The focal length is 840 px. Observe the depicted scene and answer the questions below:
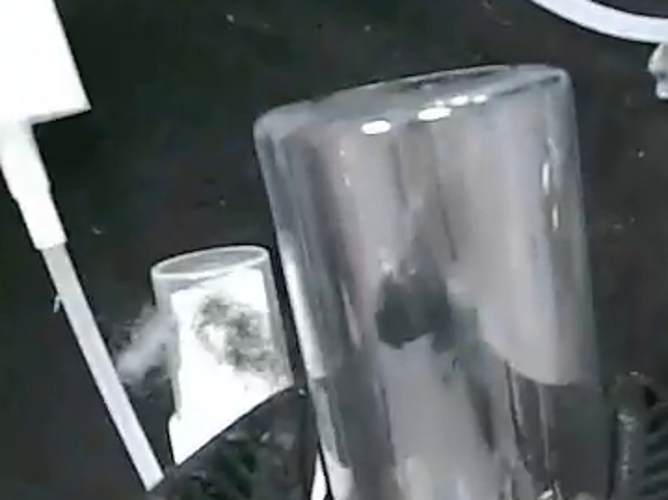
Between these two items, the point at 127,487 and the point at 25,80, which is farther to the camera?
the point at 127,487

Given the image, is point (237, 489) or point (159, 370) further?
point (159, 370)

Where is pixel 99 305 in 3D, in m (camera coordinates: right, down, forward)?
(-0.038, 0.009, 0.142)

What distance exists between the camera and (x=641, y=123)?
0.127m

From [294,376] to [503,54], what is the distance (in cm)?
6.2

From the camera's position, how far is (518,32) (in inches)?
4.96

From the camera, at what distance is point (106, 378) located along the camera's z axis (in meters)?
0.145

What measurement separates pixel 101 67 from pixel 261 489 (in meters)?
0.068

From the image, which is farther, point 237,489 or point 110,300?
point 110,300

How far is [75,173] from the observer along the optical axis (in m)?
0.137

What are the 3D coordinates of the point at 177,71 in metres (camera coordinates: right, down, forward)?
(-0.023, -0.027, 0.131)

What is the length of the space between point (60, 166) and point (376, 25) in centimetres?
5.4

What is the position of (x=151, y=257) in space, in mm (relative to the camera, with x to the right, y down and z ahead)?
(-29, 1, 140)

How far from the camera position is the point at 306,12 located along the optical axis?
127 mm

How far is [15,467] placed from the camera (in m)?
0.151

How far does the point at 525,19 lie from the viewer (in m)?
0.125

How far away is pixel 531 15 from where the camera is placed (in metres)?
0.125

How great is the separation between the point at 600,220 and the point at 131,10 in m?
0.078

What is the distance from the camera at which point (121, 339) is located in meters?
0.143

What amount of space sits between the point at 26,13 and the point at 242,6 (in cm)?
2.9
